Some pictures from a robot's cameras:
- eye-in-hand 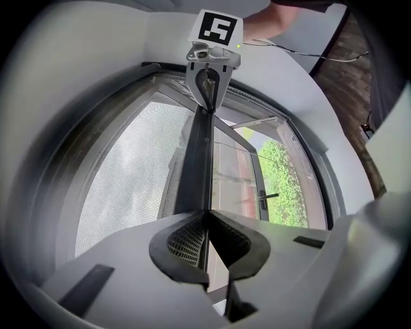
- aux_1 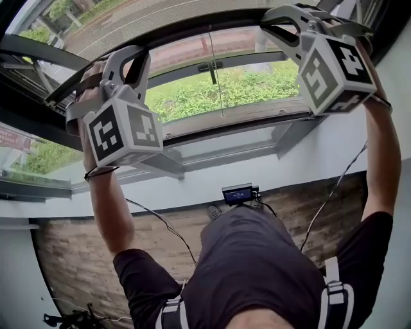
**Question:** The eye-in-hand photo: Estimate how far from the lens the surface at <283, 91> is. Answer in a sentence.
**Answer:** That's 0.364m.

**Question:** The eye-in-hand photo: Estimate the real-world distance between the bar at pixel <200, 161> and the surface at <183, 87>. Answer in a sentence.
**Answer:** That's roughly 0.472m.

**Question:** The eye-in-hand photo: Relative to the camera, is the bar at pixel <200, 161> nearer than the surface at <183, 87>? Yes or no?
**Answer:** yes

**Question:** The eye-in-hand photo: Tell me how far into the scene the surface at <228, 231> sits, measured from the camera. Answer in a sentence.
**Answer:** It's 0.072m away.

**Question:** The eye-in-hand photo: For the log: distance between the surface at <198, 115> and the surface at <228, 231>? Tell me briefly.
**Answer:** Approximately 0.166m.

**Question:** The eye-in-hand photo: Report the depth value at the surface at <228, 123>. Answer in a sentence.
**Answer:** I'd estimate 0.580m.

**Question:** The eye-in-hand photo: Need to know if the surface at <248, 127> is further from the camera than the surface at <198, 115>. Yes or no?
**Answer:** yes

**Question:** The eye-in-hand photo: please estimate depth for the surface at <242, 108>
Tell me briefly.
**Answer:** Estimated at 0.472m.

